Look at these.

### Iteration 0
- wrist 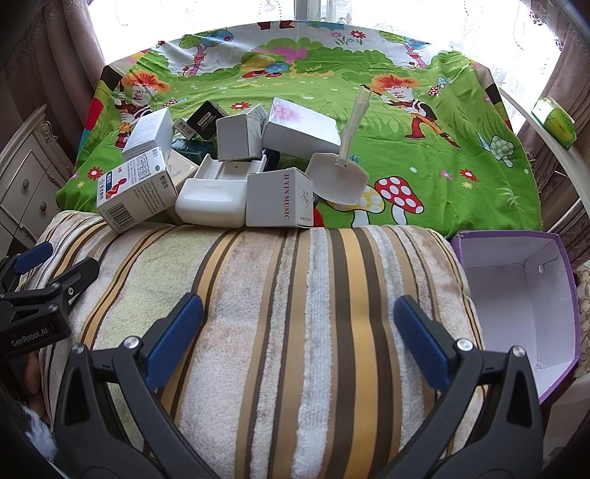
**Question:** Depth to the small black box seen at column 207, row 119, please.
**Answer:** The distance between the lens and the small black box seen at column 207, row 119 is 22.7 centimeters.

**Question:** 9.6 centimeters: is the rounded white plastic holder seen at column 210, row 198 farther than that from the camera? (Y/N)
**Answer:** Y.

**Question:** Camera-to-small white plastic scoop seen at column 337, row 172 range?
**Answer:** Measured from the camera, the small white plastic scoop seen at column 337, row 172 is 23.0 centimeters away.

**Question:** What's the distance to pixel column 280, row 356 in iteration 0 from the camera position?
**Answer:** Pixel column 280, row 356 in iteration 0 is at a depth of 8.0 centimeters.


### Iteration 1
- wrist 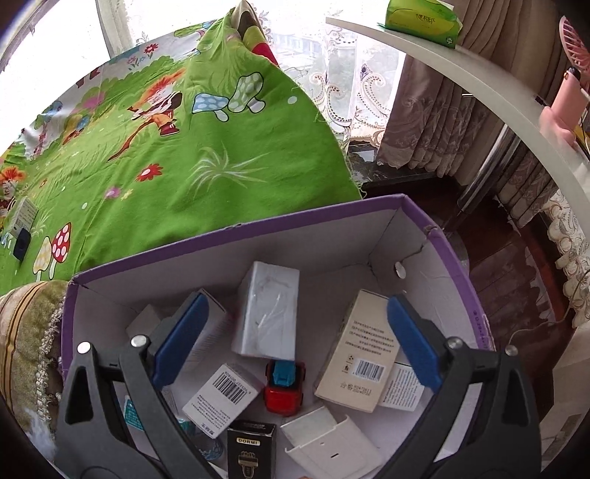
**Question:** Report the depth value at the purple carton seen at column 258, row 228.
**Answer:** The range from the camera to the purple carton seen at column 258, row 228 is 14.3 centimeters.

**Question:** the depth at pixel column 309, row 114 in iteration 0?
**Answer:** Pixel column 309, row 114 in iteration 0 is at a depth of 25.4 centimeters.

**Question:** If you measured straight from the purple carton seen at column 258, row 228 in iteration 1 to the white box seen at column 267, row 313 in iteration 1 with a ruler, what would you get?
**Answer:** The 3D distance between the purple carton seen at column 258, row 228 in iteration 1 and the white box seen at column 267, row 313 in iteration 1 comes to 5.6 centimeters.

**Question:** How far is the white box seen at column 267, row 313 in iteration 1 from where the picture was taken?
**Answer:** The distance between the lens and the white box seen at column 267, row 313 in iteration 1 is 14.0 centimeters.

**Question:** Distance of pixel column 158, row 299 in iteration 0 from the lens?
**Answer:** From the lens, pixel column 158, row 299 in iteration 0 is about 9.9 centimeters away.

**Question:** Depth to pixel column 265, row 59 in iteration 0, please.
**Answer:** Seen from the camera, pixel column 265, row 59 in iteration 0 lies at a depth of 44.8 centimeters.

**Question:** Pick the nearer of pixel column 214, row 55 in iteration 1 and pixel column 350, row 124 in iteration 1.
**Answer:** Of pixel column 214, row 55 in iteration 1 and pixel column 350, row 124 in iteration 1, the shallower in depth is pixel column 214, row 55 in iteration 1.

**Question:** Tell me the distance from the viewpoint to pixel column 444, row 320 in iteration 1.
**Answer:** The distance between the lens and pixel column 444, row 320 in iteration 1 is 13.6 centimeters.

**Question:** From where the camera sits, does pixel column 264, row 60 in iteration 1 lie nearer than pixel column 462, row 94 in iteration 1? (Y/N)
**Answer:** Y.

